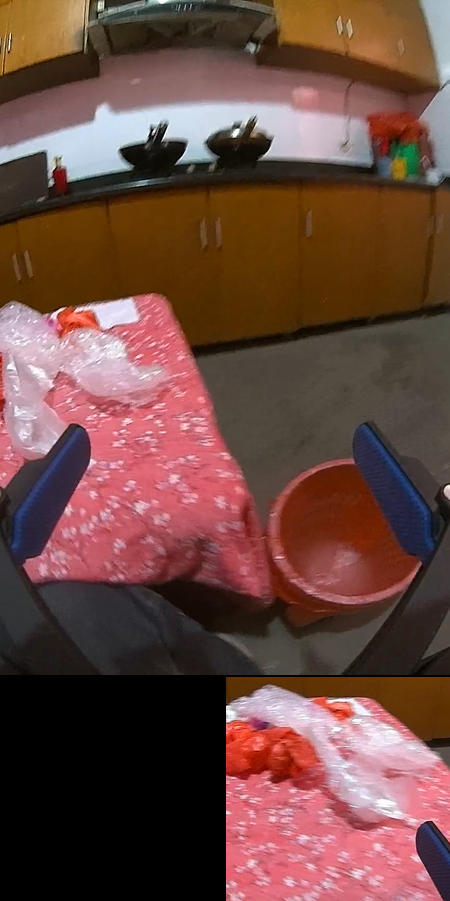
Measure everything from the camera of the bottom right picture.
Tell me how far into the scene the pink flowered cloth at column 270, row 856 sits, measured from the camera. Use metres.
0.243 metres
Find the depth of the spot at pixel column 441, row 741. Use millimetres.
1558 millimetres
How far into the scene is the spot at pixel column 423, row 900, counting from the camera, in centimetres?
22.6 centimetres
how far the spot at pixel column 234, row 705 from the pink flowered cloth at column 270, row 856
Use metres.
0.268 metres
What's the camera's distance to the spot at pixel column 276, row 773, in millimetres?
337 millimetres
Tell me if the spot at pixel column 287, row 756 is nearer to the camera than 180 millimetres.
No
